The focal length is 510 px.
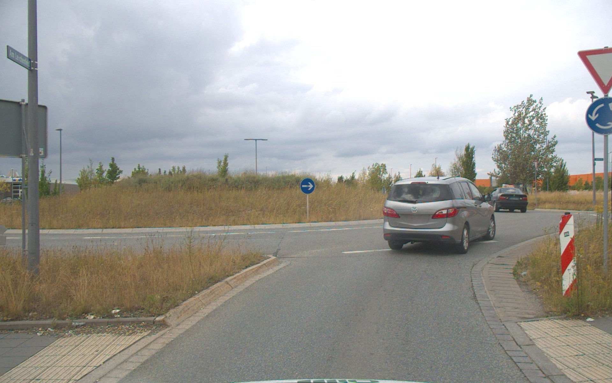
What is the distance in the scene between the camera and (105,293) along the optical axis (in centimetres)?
621

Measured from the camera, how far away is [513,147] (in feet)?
181

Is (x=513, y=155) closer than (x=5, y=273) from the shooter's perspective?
No

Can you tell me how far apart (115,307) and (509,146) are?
5519cm

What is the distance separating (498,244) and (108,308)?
9.56 m

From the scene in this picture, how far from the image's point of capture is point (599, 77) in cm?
846

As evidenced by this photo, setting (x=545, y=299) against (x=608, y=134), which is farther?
(x=608, y=134)

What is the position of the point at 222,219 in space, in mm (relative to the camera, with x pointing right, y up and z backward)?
(-3139, -1058, -18219)

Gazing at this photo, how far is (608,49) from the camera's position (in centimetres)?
840

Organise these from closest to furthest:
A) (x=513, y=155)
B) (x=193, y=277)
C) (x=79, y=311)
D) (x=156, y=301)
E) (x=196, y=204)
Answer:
(x=79, y=311) < (x=156, y=301) < (x=193, y=277) < (x=196, y=204) < (x=513, y=155)

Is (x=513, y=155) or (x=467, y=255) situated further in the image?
(x=513, y=155)

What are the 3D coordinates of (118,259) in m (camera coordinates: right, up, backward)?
(-3.01, -1.05, -8.04)

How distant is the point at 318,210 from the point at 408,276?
44.0 feet

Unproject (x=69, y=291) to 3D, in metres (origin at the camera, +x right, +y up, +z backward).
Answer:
(-3.12, -1.27, -6.66)

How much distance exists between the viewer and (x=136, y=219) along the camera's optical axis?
1992cm

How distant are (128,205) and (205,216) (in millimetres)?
3986

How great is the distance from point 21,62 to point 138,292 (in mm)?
3369

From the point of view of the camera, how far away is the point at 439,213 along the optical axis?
34.4 ft

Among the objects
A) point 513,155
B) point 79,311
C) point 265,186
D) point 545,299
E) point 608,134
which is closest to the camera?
point 79,311

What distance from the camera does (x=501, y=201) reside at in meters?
27.9

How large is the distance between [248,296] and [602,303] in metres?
4.47

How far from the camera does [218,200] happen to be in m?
21.5

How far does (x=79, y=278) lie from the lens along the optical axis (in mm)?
7325
